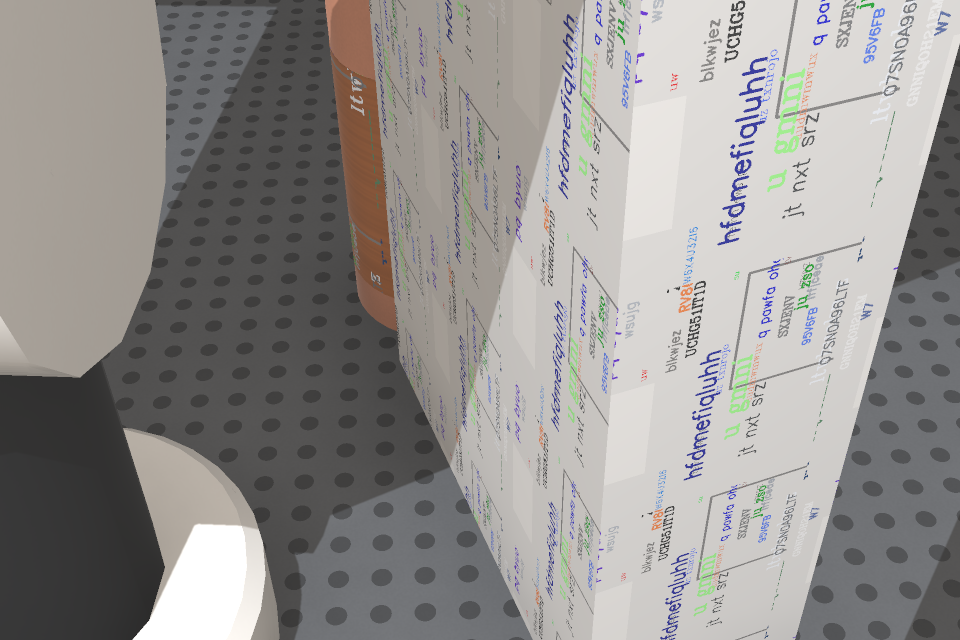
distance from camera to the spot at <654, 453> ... 9 inches
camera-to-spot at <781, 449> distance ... 10 inches
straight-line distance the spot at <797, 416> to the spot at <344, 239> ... 10 inches
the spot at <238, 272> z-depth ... 17 inches
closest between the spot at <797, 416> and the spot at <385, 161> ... The spot at <797, 416>
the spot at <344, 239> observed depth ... 18 inches
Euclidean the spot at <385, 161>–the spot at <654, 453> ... 6 inches
